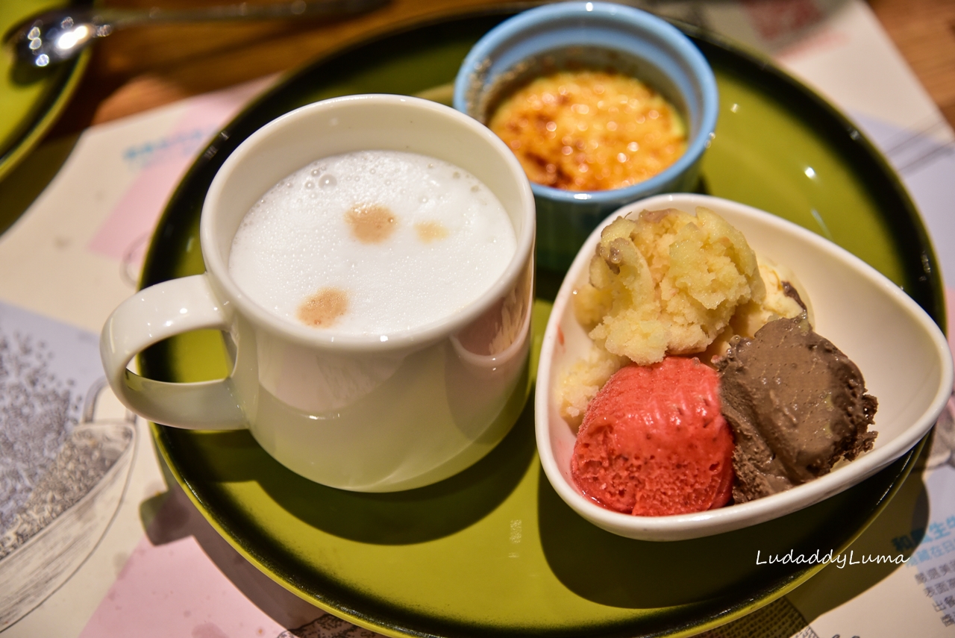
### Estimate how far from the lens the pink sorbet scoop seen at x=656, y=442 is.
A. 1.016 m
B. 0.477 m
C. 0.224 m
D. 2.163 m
C

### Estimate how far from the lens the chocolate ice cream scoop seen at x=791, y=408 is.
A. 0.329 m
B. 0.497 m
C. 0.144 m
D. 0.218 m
D

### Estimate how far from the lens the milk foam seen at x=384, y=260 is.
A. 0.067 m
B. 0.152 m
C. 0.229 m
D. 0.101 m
C

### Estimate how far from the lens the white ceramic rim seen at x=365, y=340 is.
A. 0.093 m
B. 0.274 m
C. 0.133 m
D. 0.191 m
D

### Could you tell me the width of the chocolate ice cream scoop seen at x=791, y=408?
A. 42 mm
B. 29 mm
A

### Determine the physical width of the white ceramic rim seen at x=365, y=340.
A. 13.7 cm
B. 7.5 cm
B

